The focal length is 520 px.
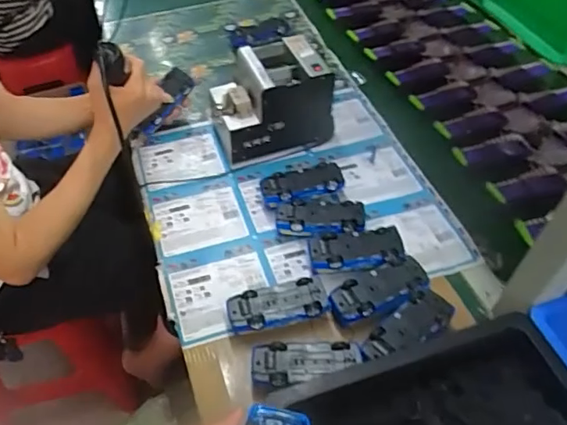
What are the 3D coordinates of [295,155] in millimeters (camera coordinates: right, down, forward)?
(19, -100, 912)

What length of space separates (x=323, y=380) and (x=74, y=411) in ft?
2.83

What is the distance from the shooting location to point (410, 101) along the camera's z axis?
996 mm

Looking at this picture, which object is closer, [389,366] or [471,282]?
[389,366]

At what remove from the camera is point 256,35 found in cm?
112.5

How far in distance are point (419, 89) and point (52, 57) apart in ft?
3.55

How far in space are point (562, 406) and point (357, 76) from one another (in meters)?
0.68

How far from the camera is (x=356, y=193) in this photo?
851 millimetres

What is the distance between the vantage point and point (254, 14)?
1.23m

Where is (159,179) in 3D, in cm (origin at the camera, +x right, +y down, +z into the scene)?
(-21.0, -5.7, 85.9)

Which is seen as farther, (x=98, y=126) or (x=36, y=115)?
(x=36, y=115)

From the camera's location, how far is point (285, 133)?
0.88 meters

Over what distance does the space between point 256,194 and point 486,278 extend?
36.0 centimetres

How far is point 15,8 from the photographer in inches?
54.45

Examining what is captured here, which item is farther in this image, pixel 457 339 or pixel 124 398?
pixel 124 398

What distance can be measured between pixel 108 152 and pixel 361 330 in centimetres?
42.4

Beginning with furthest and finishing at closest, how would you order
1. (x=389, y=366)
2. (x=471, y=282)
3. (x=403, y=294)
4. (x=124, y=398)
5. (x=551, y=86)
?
(x=124, y=398), (x=551, y=86), (x=471, y=282), (x=403, y=294), (x=389, y=366)

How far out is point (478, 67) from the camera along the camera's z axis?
3.564 ft

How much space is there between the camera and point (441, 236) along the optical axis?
0.81 metres

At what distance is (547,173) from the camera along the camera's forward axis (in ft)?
2.89

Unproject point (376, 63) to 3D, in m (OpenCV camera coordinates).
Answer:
(0.185, -0.302, 1.065)

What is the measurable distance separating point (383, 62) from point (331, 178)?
1.256 ft

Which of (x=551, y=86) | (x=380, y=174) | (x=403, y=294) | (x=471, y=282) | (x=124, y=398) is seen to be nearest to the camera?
(x=403, y=294)
